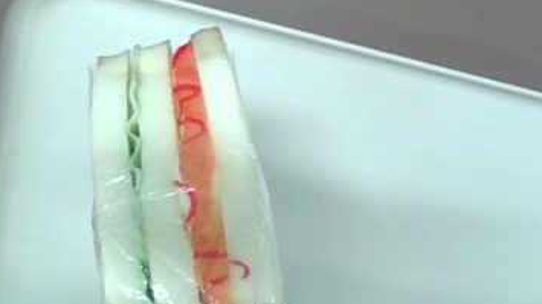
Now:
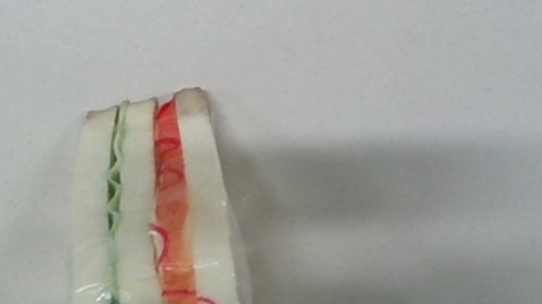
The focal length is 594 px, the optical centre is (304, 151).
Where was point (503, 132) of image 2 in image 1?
[522, 258]
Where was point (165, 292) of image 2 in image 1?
moved
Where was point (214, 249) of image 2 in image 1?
moved
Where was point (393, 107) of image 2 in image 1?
[459, 226]
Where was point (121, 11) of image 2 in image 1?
[317, 127]
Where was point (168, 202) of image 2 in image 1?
moved
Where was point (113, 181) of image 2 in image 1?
moved
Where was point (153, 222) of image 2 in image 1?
moved
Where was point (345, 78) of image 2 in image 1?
[436, 201]
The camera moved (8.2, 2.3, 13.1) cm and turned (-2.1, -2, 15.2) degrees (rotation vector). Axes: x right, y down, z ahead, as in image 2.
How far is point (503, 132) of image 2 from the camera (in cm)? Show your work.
Match in image 1: (522, 258)
Lens distortion: small
With the camera's turn undone = (522, 258) rotated by (2.1, 2, -15.2) degrees = (563, 173)
Parallax in x = 563 - 503 = 60 px
Pixels from centre = 563 - 304 = 259 px
Depth = (focal length * move right - pixels from centre * move ahead) / parallax = (594 * 8.2 - 259 * 13.1) / 60 = (4870.8 - 3392.9) / 60 = 1477.9 / 60 = 24.6 cm
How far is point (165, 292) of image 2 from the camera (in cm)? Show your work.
Match in image 1: it moved, so can't triangulate
Depth by eye: about 15.7 cm
